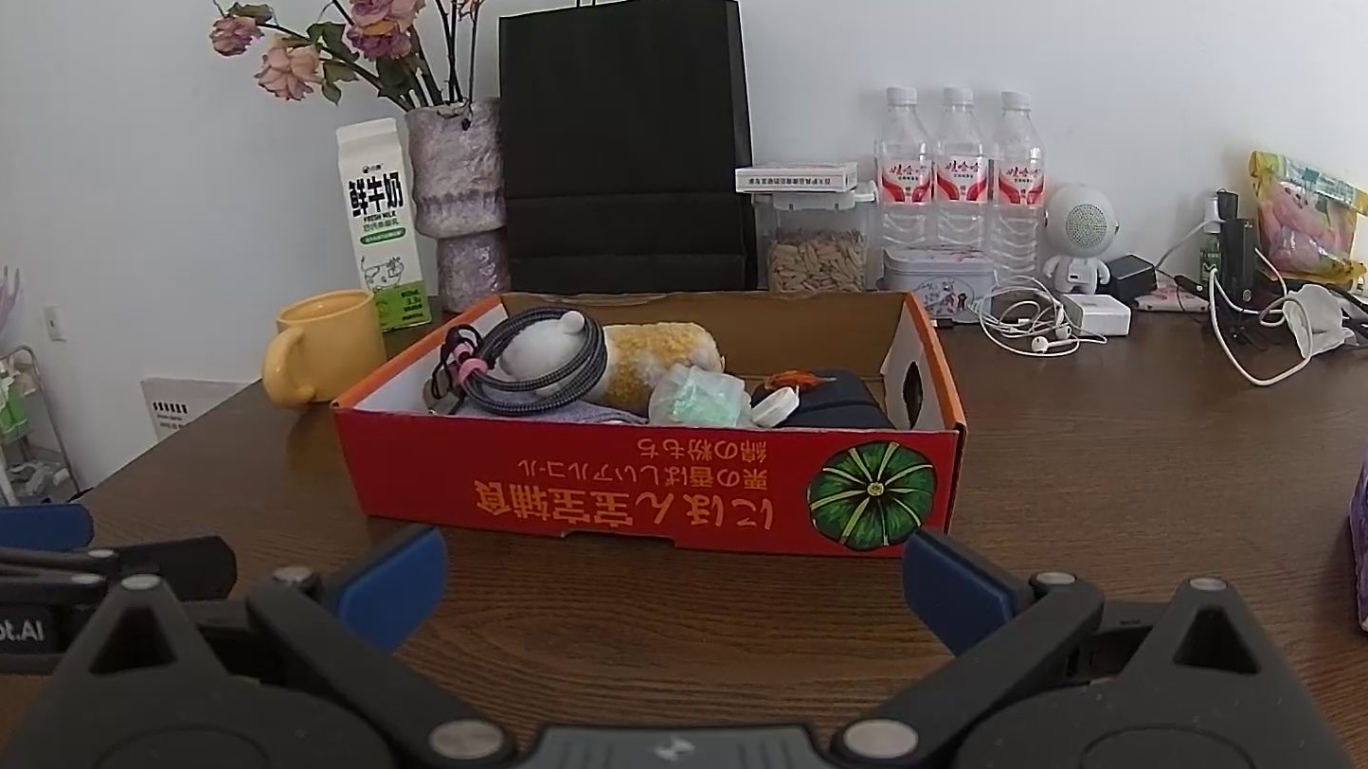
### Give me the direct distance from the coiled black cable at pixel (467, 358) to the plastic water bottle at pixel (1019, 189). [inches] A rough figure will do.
Roughly 22 inches

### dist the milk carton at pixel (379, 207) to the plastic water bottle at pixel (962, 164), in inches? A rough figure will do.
Roughly 24 inches

